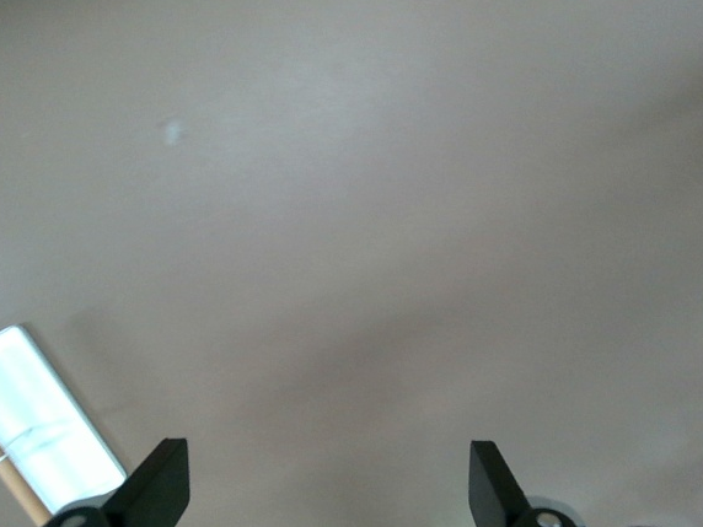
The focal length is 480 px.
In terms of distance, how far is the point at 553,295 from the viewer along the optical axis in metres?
0.580

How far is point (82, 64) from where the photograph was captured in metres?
0.524

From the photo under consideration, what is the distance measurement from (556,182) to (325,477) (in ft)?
1.540

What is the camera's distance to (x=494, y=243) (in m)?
0.568

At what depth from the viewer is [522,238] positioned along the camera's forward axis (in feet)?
1.860

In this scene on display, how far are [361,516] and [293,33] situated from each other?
0.604 meters

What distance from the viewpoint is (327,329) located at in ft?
1.909

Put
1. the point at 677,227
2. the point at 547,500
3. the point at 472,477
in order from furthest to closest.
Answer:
the point at 547,500 → the point at 677,227 → the point at 472,477

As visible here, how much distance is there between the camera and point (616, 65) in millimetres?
534

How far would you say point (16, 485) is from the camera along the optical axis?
1.636 ft

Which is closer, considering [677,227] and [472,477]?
[472,477]

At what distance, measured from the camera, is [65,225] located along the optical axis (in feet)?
1.818

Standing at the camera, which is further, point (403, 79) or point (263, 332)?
point (263, 332)

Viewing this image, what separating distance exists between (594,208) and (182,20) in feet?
1.688

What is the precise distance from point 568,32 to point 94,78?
1.733ft

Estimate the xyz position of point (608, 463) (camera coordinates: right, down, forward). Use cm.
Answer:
(34.5, 26.8, 62.2)

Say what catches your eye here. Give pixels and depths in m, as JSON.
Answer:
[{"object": "tray", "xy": [33, 418], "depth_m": 0.589}]

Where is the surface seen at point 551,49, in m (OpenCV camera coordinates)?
(0.225, -0.241, 0.530)
